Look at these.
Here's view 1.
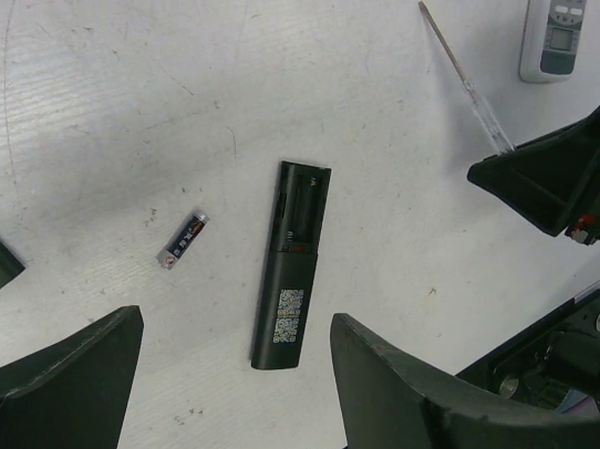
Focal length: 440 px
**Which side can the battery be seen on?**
left

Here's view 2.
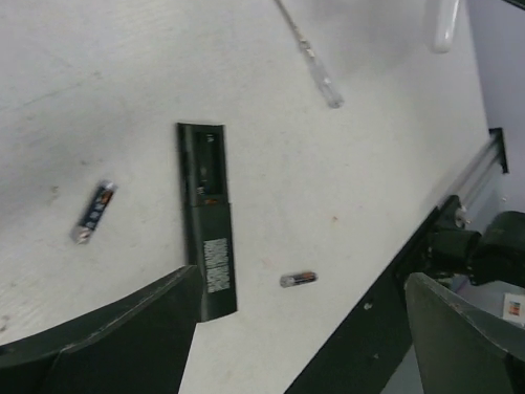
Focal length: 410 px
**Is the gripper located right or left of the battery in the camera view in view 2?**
right

